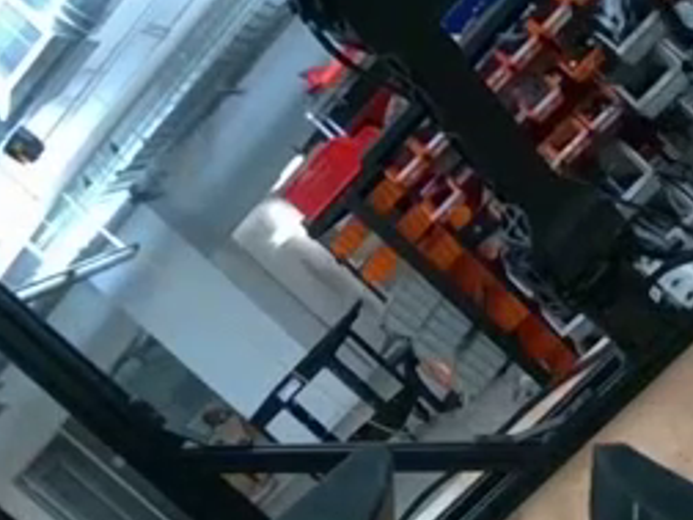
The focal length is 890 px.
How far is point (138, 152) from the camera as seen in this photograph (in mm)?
4912

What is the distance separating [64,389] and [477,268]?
2026 mm

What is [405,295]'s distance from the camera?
2.95 metres

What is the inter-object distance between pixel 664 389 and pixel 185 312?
4335 mm

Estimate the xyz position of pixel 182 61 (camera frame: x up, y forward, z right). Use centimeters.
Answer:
(104.6, 489.6, -86.4)

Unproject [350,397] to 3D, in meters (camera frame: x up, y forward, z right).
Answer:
(-0.716, 4.563, 0.028)

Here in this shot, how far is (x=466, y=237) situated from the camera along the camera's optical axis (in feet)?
8.74

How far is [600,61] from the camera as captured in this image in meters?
2.15

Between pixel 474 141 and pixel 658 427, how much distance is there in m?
0.24

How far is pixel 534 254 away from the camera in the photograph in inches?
26.49

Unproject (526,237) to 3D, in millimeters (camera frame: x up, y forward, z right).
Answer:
(16, 669, 137)

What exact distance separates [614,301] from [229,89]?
439.4 centimetres

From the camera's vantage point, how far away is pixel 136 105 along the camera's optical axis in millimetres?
4867

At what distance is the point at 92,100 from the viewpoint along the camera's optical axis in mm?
4694

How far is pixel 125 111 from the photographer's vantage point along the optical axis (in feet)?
15.66

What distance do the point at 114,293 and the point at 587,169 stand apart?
10.704 ft

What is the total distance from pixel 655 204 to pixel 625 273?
1590mm

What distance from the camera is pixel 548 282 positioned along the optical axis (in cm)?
68.5
